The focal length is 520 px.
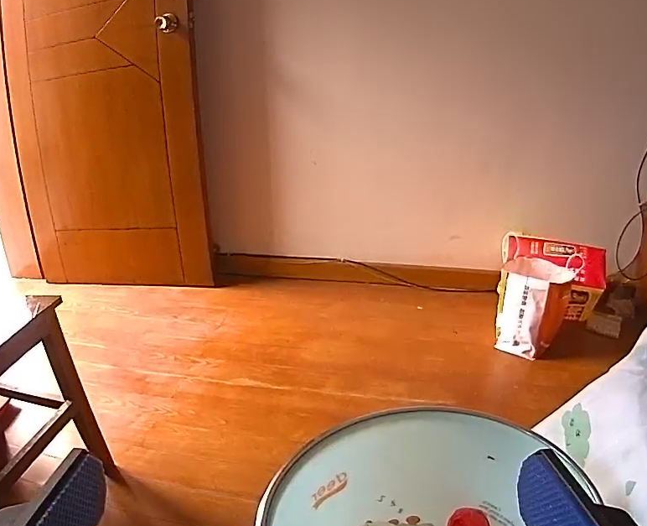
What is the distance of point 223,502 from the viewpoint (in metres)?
0.991

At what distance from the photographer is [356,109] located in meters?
1.667

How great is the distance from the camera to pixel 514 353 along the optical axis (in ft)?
4.812

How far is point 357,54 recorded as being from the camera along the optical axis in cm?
159.2

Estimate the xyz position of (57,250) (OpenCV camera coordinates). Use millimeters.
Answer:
(-1090, -70, 1931)

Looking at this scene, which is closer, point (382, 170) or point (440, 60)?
point (440, 60)

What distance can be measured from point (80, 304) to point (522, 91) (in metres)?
1.741

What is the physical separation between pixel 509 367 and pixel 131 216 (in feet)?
4.563

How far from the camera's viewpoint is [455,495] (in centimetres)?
38.6

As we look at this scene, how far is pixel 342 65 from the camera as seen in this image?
5.301 ft

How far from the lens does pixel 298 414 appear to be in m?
1.260

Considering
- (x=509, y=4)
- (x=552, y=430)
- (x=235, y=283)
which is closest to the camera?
(x=552, y=430)

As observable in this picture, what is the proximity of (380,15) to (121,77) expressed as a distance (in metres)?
0.883

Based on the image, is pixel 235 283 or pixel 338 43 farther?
pixel 235 283

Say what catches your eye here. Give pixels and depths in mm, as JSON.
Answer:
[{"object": "pale green trash bin", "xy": [311, 498], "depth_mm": 342}, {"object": "red box", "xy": [586, 262], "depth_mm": 1486}]

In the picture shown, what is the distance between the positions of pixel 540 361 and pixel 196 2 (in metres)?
1.605

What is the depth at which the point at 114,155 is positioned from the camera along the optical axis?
172.4cm

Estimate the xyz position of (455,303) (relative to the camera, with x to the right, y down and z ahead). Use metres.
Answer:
(0.455, 0.134, 1.743)
